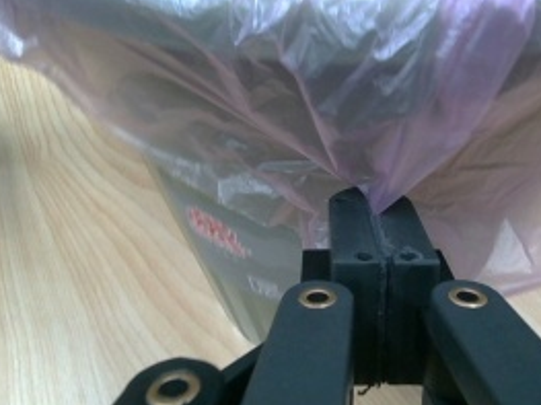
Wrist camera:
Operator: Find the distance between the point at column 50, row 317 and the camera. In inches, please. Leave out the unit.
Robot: 10.7
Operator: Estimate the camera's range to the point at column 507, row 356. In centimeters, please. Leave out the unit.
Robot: 5.4
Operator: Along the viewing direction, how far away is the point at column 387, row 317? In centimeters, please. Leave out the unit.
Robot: 7.8
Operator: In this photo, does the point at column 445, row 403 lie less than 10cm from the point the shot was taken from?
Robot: yep
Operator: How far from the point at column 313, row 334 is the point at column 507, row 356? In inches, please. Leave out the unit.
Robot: 1.0
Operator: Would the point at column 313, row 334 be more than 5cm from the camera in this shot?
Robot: yep
